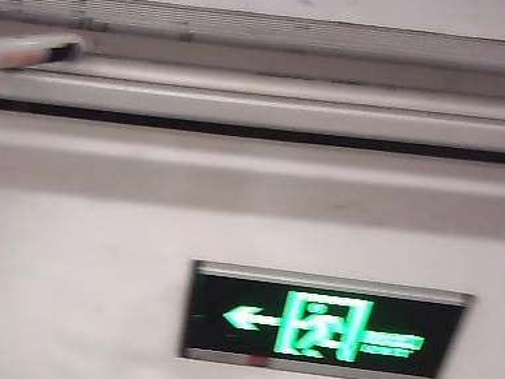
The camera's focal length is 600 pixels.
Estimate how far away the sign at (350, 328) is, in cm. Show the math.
True span ≈ 33.7 cm
Edges: (188, 308), (451, 341)
Apparent span = √((451 − 188)² + (341 − 308)²) = 265 px
Distance from the camera = focal length × true span / apparent span = 600 × 33.7 / 265 = 76.3 cm
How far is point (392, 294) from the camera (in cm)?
72.0
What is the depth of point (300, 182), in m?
0.604
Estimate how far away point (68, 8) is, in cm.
35.9
